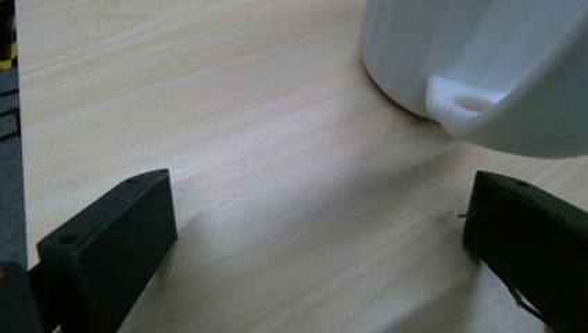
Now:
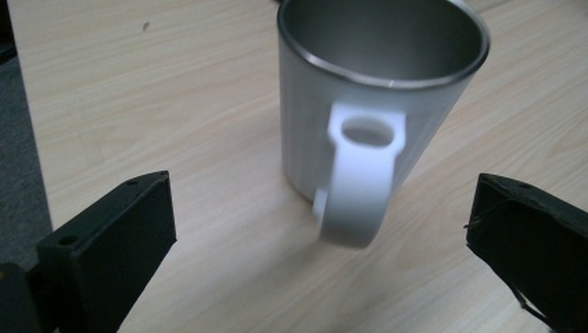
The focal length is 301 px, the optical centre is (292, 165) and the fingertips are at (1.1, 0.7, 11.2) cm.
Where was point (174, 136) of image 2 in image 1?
[203, 14]
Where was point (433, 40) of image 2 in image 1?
out of view
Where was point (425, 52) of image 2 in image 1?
out of view
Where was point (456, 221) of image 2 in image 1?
out of view
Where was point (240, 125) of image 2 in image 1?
[297, 6]
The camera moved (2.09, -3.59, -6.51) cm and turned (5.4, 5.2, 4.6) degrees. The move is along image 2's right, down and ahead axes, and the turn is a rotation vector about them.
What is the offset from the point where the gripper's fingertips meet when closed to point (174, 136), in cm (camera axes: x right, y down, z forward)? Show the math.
In image 1: (203, 14)
Lens distortion: small
Without the rotation = (203, 14) rotated by (-5.4, -5.2, -4.6) degrees = (166, 52)
Shift in y = 52 - 136 = -84 px
Pixels from centre = 52 - 165 = -113 px
Depth = (focal length * move down - pixels from centre * move ahead) / shift = (301 * (-3.59) - (-113) * (-6.51)) / (-84) = (-1080.59 - 735.63) / (-84) = -1816.22 / (-84) = 21.6 cm
Right of the camera = (x - centre x) * depth / focal length = (174 - 292) * 21.6 / 301 = -8.5 cm
Down from the camera = (y - centre y) * depth / focal length = (136 - 165) * 21.6 / 301 = -2.1 cm
From the fingertips = (right, down, depth) - fingertips = (-8.5, -2.1, 21.6) - (1.1, 0.7, 11.2) = (-9.6, -2.8, 10.4) cm
Between the fingers? no
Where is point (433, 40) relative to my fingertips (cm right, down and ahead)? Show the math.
In image 1: out of view, so can't triangulate
Depth by eye ~ 14.9 cm
Right of the camera = (x - centre x) * depth / focal length = (433 - 292) * 14.9 / 301 = 7.0 cm
Down from the camera = (y - centre y) * depth / focal length = (40 - 165) * 14.9 / 301 = -6.2 cm
From the fingertips = (right, down, depth) - fingertips = (7.0, -6.2, 14.9) - (1.1, 0.7, 11.2) = (5.9, -6.9, 3.7) cm
Between the fingers? no
